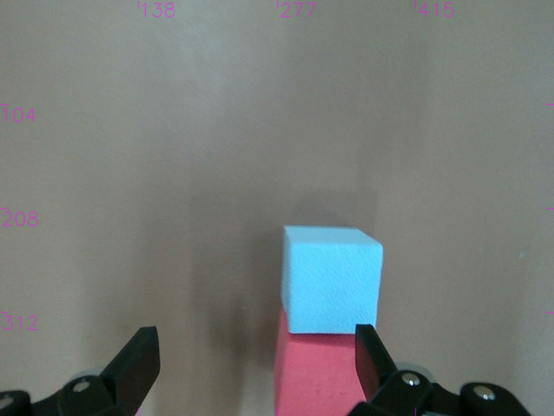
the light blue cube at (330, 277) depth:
21 centimeters
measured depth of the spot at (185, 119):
26 centimeters
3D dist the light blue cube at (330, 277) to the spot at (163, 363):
17 centimeters
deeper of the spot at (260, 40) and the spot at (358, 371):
the spot at (260, 40)
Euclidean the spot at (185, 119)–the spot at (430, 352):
28 centimeters
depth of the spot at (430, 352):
29 centimeters
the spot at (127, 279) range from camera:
27 centimeters
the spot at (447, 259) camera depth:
28 centimeters
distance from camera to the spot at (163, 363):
28 centimeters
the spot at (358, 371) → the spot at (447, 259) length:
18 centimeters
